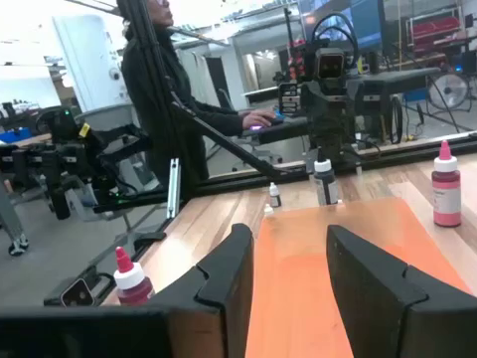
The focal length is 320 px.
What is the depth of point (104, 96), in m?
3.974
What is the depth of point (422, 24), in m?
4.307
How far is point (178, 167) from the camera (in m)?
0.786
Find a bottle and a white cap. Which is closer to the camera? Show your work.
Bottle: pixel (447, 178), depth ~ 42.6 cm
White cap: pixel (274, 193), depth ~ 65.0 cm
Comparison: 42.6 < 65.0
Answer: bottle
